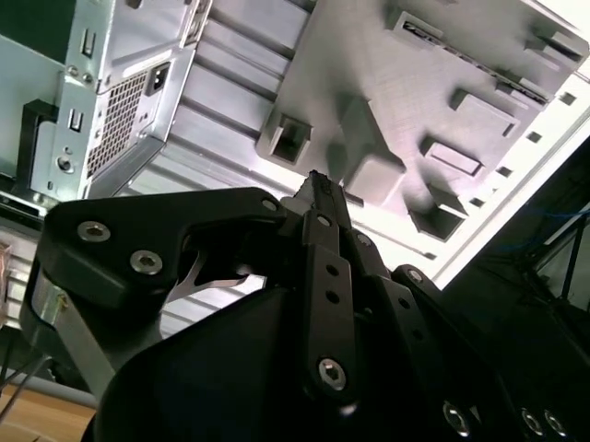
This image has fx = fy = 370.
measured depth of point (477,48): 30 cm
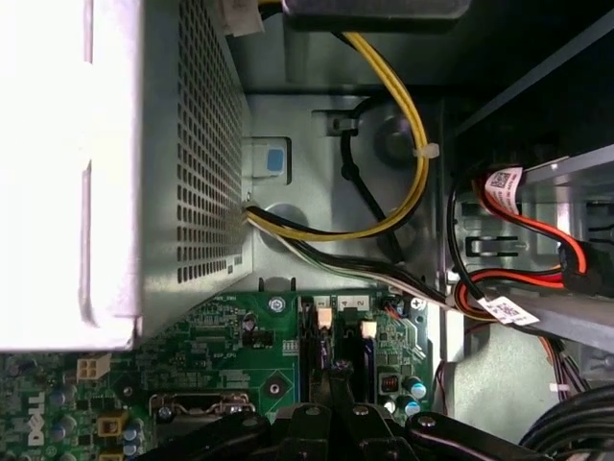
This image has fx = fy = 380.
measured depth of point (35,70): 6 cm
